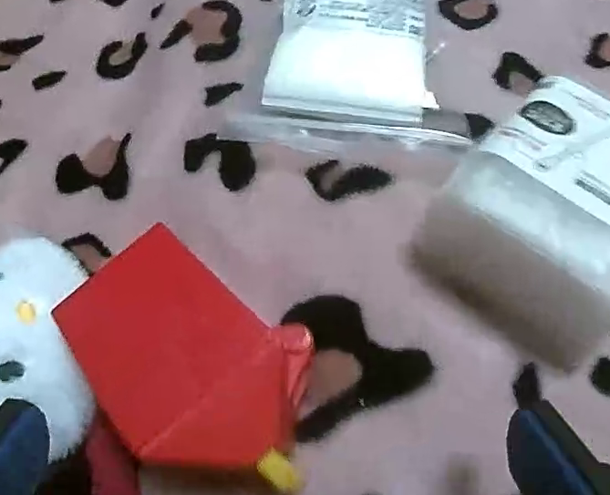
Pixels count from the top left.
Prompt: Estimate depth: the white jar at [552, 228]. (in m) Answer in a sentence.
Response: Looking through the camera, the white jar at [552, 228] is about 0.135 m away.

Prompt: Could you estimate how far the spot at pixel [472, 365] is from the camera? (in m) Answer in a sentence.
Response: As far as I can tell, the spot at pixel [472, 365] is 0.153 m from the camera.

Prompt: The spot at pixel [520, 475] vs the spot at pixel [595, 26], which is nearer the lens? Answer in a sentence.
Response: Measured from the camera, the closer of the spot at pixel [520, 475] and the spot at pixel [595, 26] is the spot at pixel [520, 475].

